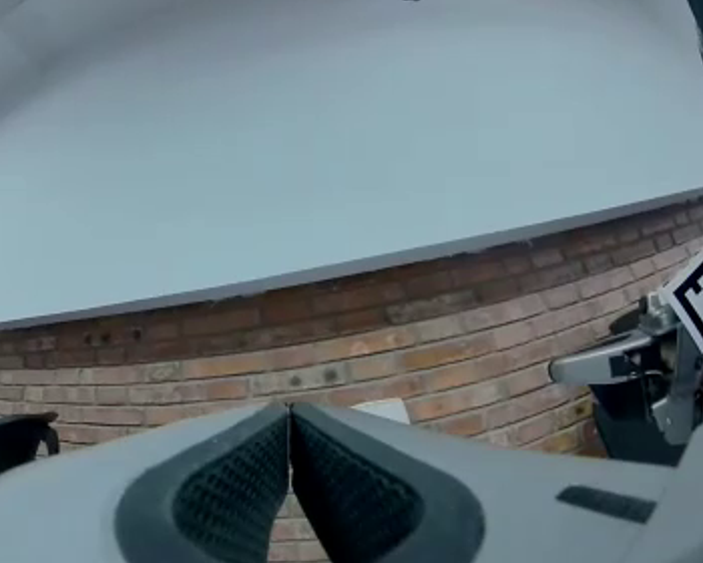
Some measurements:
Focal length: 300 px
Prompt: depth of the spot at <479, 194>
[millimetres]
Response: 724mm

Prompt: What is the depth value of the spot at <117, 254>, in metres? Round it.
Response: 0.67m

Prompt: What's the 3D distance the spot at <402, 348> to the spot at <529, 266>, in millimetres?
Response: 434mm

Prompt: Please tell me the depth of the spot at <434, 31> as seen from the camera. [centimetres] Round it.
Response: 93cm

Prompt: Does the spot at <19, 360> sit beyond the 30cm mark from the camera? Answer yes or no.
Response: Yes

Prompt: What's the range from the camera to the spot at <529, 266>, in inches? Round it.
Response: 33in

